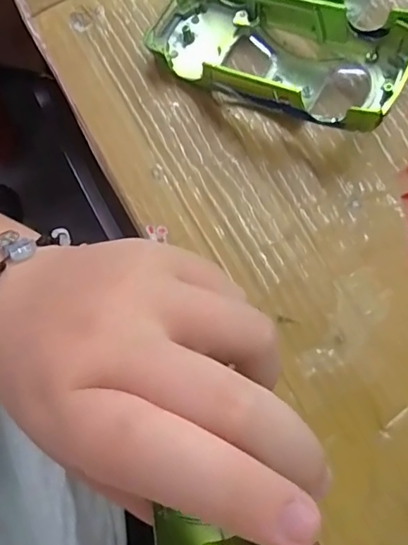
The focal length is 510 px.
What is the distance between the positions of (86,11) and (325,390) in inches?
9.61

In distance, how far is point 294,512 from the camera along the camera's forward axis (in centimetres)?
11.2

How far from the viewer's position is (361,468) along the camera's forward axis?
0.234 m

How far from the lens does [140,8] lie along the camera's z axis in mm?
294

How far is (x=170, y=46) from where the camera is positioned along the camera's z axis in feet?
0.922

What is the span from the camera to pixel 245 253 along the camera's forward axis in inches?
10.01

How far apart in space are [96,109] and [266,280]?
13.2 cm

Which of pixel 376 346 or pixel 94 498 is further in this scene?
pixel 94 498

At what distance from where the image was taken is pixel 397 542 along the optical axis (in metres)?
0.226

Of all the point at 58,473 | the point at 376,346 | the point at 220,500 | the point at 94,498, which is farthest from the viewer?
the point at 94,498

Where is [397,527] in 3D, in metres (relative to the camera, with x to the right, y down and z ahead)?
(0.085, 0.113, 0.228)

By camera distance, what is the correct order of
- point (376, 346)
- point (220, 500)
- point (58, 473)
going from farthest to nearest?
point (58, 473)
point (376, 346)
point (220, 500)

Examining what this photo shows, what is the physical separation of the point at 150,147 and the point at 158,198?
0.090 ft

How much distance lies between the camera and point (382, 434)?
23.7 centimetres

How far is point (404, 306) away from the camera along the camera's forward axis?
0.254m

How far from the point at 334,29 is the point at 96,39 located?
129mm

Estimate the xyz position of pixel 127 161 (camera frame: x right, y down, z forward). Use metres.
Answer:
(-0.041, -0.059, 0.270)

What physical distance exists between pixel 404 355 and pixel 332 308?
40 mm

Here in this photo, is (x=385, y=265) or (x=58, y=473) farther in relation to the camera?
(x=58, y=473)

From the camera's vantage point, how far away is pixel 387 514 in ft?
0.752

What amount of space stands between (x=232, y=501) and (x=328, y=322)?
5.99 inches

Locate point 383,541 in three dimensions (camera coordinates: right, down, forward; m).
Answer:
(0.079, 0.118, 0.227)

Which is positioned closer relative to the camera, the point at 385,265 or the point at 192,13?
the point at 385,265
